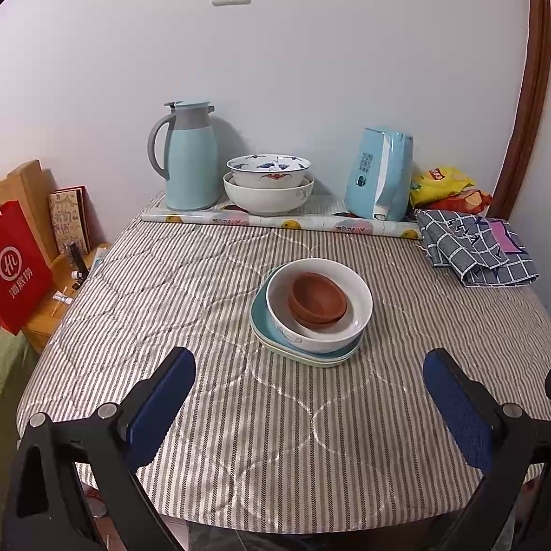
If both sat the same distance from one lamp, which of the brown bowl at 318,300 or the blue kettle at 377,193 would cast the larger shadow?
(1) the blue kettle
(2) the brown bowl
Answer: 1
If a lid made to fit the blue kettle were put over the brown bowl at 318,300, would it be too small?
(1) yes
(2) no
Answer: 2
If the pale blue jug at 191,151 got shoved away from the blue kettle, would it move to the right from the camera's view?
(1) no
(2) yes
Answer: 1
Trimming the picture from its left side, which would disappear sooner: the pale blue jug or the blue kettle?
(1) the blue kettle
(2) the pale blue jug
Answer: 2
